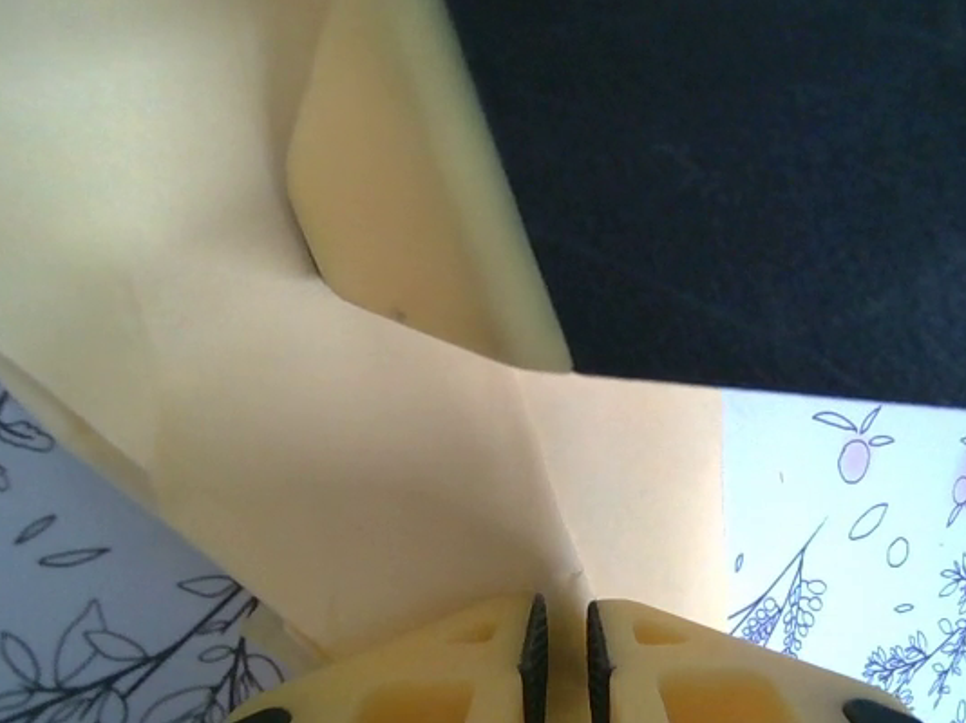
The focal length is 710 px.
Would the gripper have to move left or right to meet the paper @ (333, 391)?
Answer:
From what I can see, left.
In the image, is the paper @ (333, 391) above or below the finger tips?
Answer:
In the image, the paper @ (333, 391) is above the finger tips.
